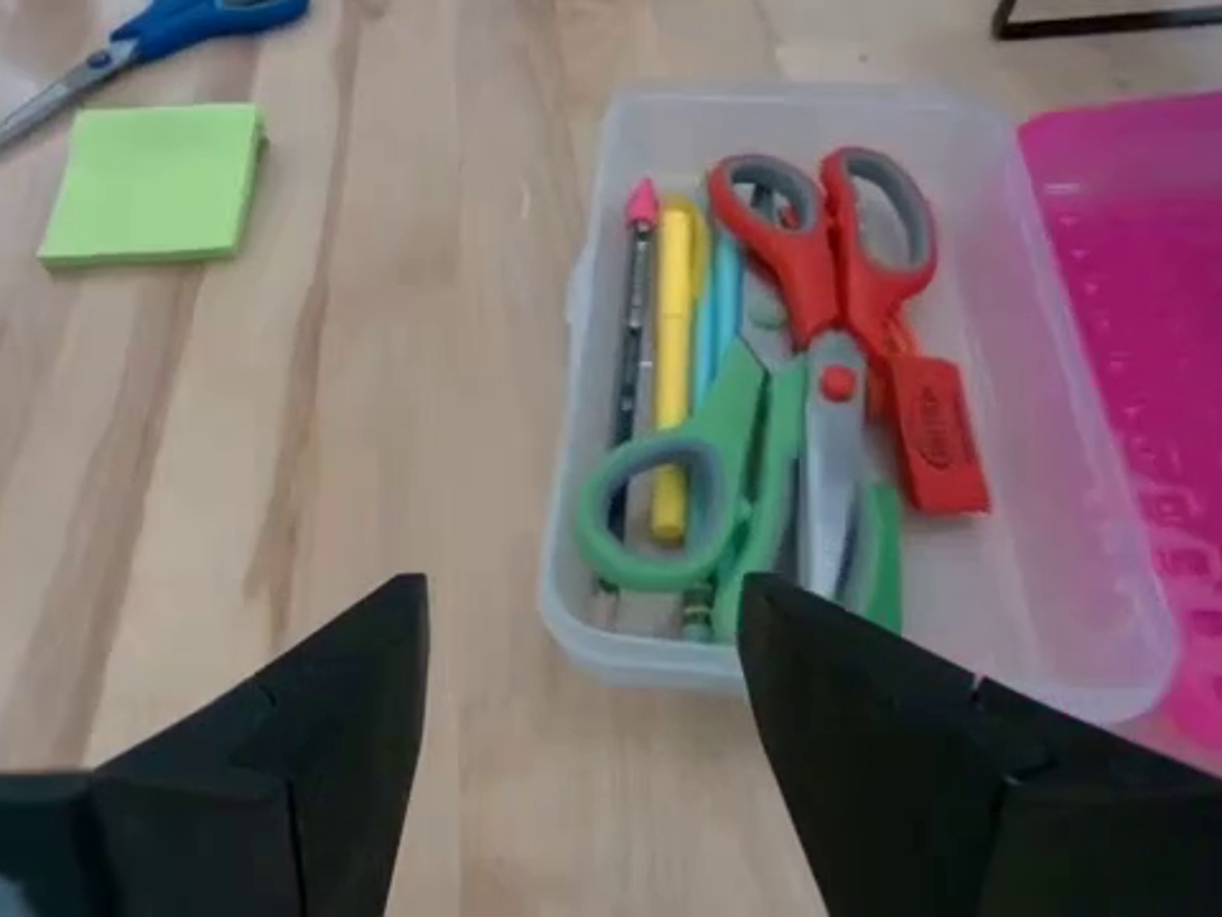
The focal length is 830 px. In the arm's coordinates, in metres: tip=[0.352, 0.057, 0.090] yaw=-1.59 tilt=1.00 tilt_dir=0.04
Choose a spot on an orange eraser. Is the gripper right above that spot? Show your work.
Orange eraser: pixel (943, 472)
Spot straight below the gripper: (585, 800)
Gap right in the image ≈ 0.102 m
Gap up in the image ≈ 0.079 m
Image right, in the arm's axes = (cos(yaw), sin(yaw)) = (cos(-1.59), sin(-1.59)) = (-0.019, -1.000)
Image up, in the arm's axes = (-sin(yaw), cos(yaw)) = (1.000, -0.019)
Move = gap right × image right + gap up × image up = 0.102 × (-0.019, -1.000) + 0.079 × (1.000, -0.019) = (0.077, -0.104) m
Goal = tip + move = (0.352, 0.057) + (0.077, -0.104) = (0.429, -0.047) m
Length of the move = √(0.077² + (-0.104)²) = 0.129 m
Lined up (within 0.02 m)? 0.129 ≥ 0.02, so no
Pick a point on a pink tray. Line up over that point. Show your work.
Pink tray: pixel (1174, 177)
Spot straight below the gripper: (585, 800)
Gap right in the image ≈ 0.216 m
Gap up in the image ≈ 0.198 m
Image right, in the arm's axes = (cos(yaw), sin(yaw)) = (cos(-1.59), sin(-1.59)) = (-0.019, -1.000)
Image up, in the arm's axes = (-sin(yaw), cos(yaw)) = (1.000, -0.019)
Move = gap right × image right + gap up × image up = 0.216 × (-0.019, -1.000) + 0.198 × (1.000, -0.019) = (0.194, -0.220) m
Goal = tip + move = (0.352, 0.057) + (0.194, -0.220) = (0.546, -0.163) m
Length of the move = √(0.194² + (-0.220)²) = 0.293 m
Lined up before moving (within 0.02 m)? 0.293 ≥ 0.02, so no
